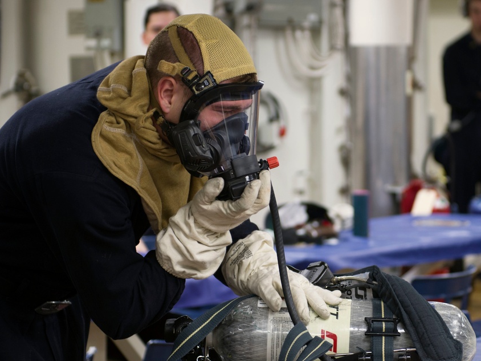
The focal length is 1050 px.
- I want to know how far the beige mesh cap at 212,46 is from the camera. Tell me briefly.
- It's roughly 1.82 meters from the lens.
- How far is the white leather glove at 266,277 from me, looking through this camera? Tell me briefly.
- 1.92 meters or so.
